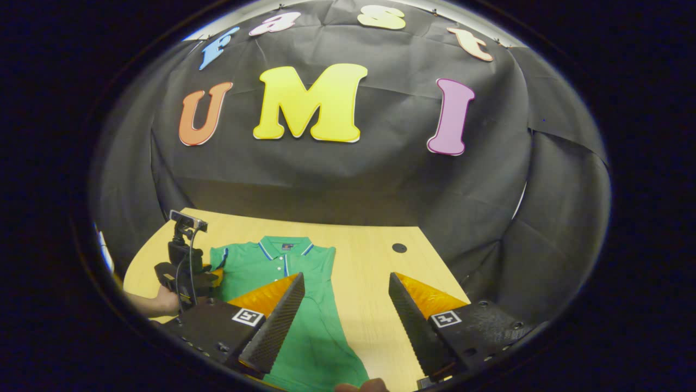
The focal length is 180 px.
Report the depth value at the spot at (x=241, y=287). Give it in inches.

approximately 12.2 in

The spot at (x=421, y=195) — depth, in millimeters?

approximately 607 mm

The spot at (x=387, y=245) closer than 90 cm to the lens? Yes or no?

yes

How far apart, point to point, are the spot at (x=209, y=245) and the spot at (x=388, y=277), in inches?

approximately 23.1 in

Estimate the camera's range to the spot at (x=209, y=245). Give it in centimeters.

approximately 42.4 cm

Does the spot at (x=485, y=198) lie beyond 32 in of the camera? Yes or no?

no

